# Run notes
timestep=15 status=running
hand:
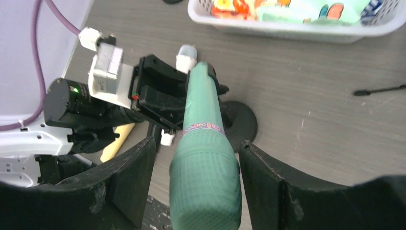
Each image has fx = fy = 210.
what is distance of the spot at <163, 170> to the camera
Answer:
approx. 48.6 cm
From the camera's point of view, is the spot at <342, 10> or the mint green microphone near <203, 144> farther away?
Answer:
the spot at <342, 10>
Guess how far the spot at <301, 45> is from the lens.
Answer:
approx. 41.7 cm
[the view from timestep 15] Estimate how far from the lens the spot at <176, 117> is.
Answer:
approx. 29.4 cm
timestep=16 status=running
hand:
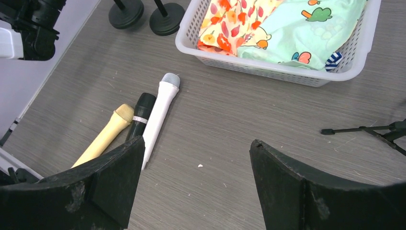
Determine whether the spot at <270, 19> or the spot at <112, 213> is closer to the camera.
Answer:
the spot at <112, 213>
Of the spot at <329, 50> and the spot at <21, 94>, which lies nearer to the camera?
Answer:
the spot at <329, 50>
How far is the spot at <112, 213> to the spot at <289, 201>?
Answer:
approx. 8.0 cm
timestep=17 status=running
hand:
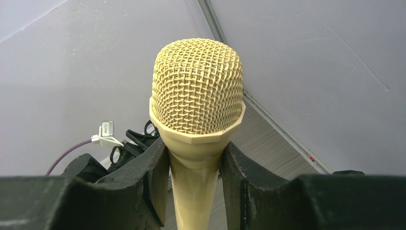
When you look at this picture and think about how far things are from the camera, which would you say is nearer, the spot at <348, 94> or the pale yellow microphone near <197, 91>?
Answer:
the pale yellow microphone near <197, 91>
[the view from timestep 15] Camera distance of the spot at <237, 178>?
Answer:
approx. 11.2 cm
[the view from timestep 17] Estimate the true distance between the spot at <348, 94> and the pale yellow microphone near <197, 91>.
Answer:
approx. 33.9 cm
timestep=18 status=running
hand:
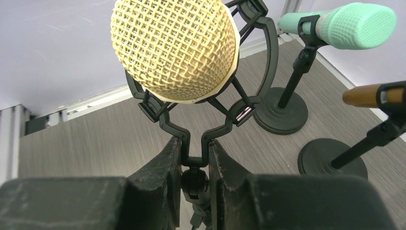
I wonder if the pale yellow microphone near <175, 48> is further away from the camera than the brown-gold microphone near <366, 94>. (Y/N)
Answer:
N
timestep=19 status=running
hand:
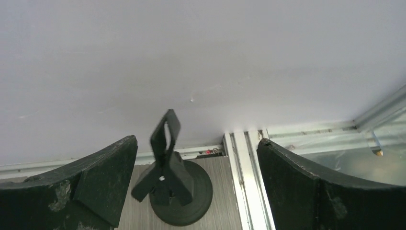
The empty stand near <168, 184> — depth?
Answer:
approx. 16.6 cm
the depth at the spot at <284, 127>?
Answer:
approx. 42.2 cm
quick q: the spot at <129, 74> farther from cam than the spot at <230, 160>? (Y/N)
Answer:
N
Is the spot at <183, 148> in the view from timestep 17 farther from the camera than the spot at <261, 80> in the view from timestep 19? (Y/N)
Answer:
N
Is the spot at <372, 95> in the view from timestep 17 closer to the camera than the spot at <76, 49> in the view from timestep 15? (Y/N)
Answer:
Y
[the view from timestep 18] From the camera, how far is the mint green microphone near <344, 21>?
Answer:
approx. 19.8 cm
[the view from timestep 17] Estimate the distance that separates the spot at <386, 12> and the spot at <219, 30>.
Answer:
approx. 57.4 cm
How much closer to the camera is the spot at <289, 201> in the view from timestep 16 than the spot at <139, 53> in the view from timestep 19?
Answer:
12.8 cm
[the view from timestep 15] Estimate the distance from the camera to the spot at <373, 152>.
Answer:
approx. 34.6 cm
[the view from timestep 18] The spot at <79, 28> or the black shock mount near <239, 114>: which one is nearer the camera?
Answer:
the black shock mount near <239, 114>
